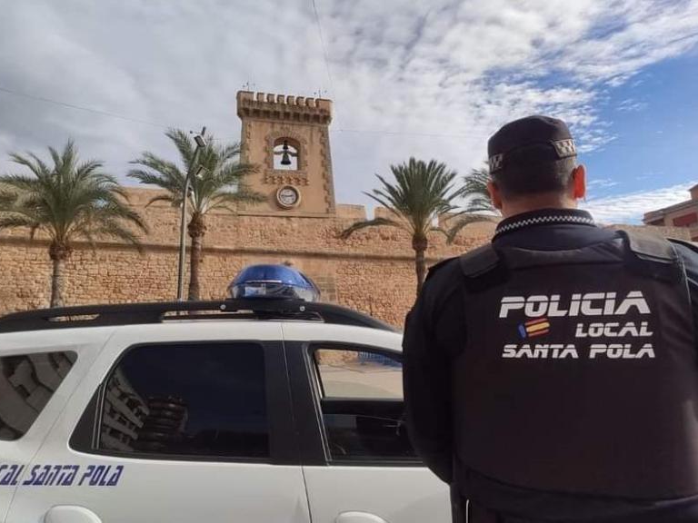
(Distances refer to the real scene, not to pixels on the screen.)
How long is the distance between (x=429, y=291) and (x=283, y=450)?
86cm

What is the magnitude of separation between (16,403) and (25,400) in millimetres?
36

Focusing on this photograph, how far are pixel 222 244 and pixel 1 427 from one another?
17.6 meters

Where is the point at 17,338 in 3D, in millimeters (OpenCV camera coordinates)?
(-1375, 319, 1834)

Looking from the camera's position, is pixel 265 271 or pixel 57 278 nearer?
pixel 265 271

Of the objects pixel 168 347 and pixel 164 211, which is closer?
pixel 168 347

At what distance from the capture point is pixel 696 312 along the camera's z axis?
41.5 inches

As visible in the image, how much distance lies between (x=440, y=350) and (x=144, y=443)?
1.19 metres

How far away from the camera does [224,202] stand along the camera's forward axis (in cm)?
1545

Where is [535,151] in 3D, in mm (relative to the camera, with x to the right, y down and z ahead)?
(477, -284, 1219)

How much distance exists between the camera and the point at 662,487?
37.5 inches

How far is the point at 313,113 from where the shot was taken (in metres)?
26.5

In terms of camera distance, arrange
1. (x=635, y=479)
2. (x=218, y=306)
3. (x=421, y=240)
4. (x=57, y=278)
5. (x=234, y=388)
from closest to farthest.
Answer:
(x=635, y=479) → (x=234, y=388) → (x=218, y=306) → (x=57, y=278) → (x=421, y=240)

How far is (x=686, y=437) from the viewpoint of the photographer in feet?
3.23

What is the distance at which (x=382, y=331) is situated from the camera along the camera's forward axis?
80.0 inches

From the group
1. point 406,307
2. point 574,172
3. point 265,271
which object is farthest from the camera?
point 406,307

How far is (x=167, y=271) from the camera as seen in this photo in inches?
701

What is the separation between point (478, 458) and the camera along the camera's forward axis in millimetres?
1072

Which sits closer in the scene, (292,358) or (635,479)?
(635,479)

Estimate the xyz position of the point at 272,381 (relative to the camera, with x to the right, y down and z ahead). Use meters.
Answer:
(-0.30, 0.47, 1.78)

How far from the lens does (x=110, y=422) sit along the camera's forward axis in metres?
1.68

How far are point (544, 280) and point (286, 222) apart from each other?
18999 millimetres

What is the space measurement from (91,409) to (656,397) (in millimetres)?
1752
